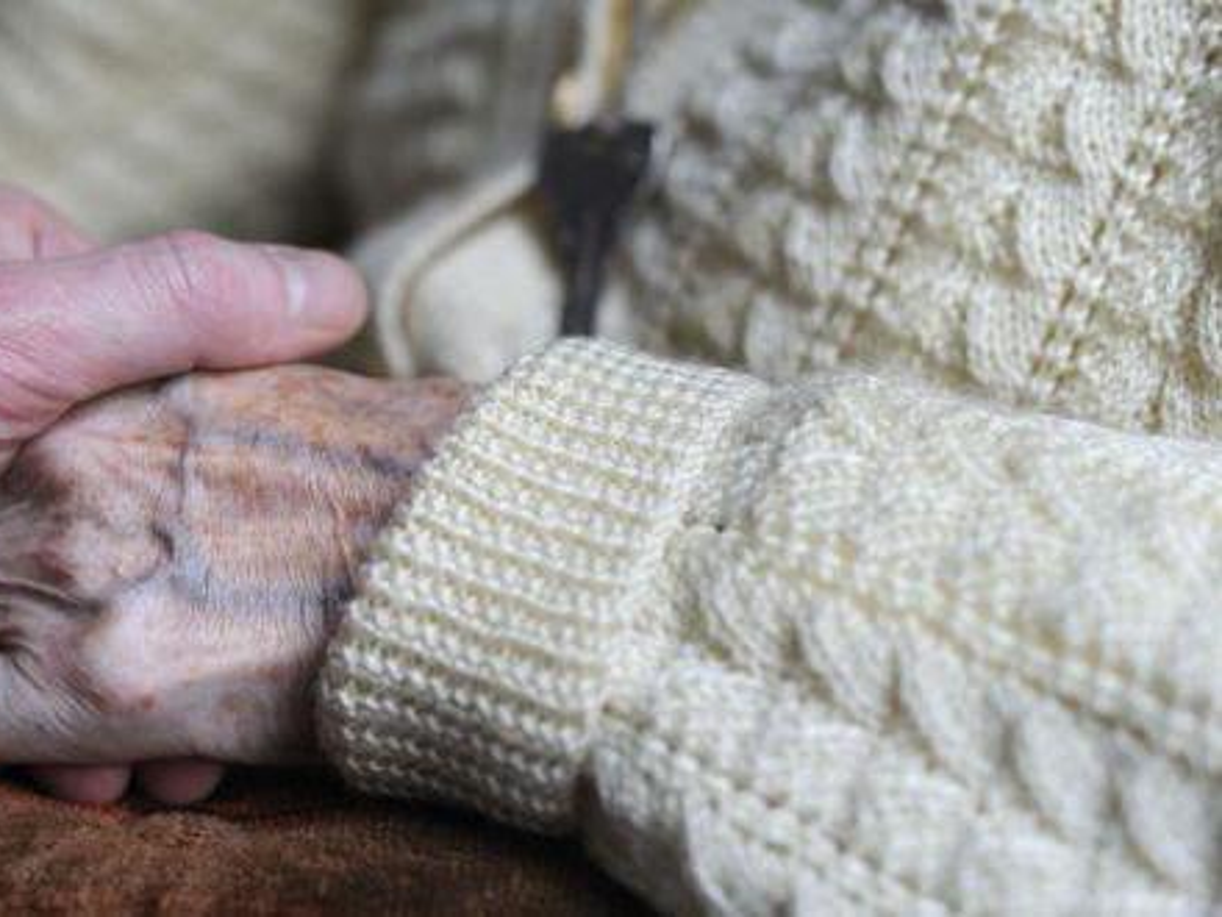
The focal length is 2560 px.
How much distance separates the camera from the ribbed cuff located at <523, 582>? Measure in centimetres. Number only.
39.9
